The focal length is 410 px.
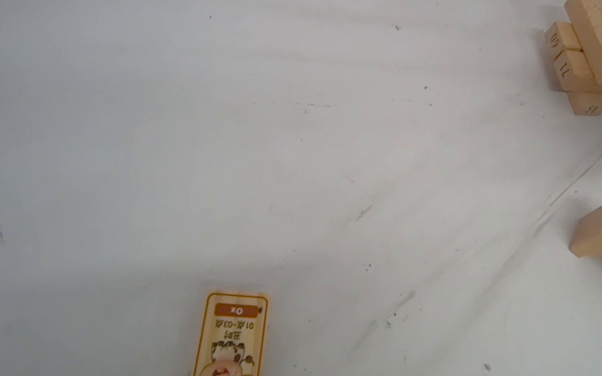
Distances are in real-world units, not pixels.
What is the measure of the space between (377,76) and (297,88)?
0.188 feet

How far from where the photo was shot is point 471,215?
0.244m

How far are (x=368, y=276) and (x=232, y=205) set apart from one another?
0.082 metres

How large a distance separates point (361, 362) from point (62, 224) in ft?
0.510

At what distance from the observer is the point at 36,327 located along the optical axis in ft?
0.651

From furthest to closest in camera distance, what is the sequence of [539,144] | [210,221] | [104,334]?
[539,144] → [210,221] → [104,334]

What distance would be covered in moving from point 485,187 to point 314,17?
163 millimetres

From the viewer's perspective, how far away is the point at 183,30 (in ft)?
0.913

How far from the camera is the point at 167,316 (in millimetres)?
204

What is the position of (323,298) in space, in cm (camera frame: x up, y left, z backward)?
(-5.4, -1.3, -21.3)

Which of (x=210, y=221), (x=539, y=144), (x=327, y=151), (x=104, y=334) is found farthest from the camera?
(x=539, y=144)

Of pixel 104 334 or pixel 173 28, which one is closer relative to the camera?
pixel 104 334

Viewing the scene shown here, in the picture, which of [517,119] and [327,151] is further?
[517,119]

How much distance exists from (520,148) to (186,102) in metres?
0.222

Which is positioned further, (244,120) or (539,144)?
(539,144)

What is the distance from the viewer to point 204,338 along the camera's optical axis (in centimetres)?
18.7

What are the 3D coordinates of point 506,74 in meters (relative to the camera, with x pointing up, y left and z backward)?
(0.084, -0.162, -0.301)

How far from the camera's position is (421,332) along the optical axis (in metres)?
0.210

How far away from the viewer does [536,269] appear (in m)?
0.232

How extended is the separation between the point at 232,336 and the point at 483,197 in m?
0.170

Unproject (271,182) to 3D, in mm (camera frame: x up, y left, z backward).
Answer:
(2, 14, -239)

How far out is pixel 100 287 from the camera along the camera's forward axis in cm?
20.8

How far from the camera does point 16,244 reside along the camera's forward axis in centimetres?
21.3
